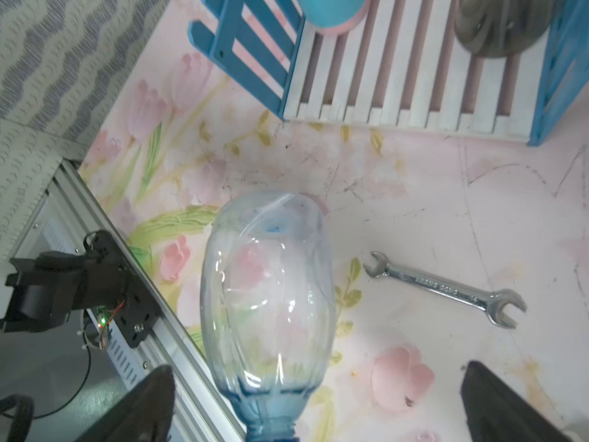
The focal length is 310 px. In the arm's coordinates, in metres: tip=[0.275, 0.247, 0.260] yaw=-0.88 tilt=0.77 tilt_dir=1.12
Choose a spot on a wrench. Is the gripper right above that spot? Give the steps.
Wrench: at (489, 301)
Going straight down, the gripper lands at: (405, 312)
Gap right in the image: about 0.079 m
Gap up in the image: about 0.012 m
Image right, in the arm's axes = (cos(yaw), sin(yaw)) = (cos(-0.88), sin(-0.88)) = (0.637, -0.771)
Image up, in the arm's axes = (-sin(yaw), cos(yaw)) = (0.771, 0.637)
Move = gap right * image right + gap up * image up = 0.079 * (0.637, -0.771) + 0.012 * (0.771, 0.637) = (0.060, -0.053) m
Target = tip + move = (0.275, 0.247) + (0.060, -0.053) = (0.335, 0.194) m
Length of the move = sqrt(0.060^2 + (-0.053)^2) = 0.080 m
Lined up (within 0.02 m)? 0.080 >= 0.02, so no
